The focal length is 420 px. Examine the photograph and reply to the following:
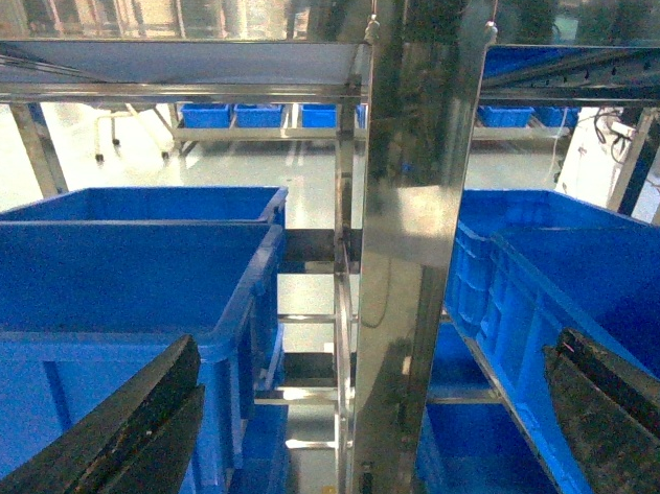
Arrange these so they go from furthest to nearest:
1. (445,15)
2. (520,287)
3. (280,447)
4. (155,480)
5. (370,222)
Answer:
(280,447)
(520,287)
(370,222)
(445,15)
(155,480)

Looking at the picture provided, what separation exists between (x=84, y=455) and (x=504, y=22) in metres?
0.15

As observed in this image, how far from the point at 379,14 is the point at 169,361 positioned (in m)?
0.11

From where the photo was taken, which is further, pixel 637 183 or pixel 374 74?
pixel 637 183

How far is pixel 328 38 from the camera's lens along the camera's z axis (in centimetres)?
14.4

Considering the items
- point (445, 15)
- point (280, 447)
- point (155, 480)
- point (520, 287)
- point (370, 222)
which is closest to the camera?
point (155, 480)

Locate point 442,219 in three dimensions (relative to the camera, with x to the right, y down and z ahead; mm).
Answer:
(43, -10, 162)

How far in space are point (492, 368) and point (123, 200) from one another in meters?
0.84

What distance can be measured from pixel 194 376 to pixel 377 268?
0.09 meters

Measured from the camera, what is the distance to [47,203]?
0.84 meters

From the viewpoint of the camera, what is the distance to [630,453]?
76 mm

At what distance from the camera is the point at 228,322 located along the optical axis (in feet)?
1.09

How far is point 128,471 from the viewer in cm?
7.2

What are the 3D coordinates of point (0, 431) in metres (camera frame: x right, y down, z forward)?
(-0.257, 0.145, 0.333)

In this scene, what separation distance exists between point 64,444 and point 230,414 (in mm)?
317

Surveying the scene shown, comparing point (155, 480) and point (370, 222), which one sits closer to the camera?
point (155, 480)

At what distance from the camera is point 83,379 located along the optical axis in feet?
1.03

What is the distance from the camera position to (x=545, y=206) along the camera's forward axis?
0.97 meters

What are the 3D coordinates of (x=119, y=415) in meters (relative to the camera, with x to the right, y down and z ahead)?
(-0.036, 0.029, 0.073)

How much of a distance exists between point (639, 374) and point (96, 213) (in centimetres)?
107.2

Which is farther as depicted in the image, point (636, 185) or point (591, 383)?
point (636, 185)

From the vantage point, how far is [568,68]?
388 millimetres

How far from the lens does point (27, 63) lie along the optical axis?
248 mm
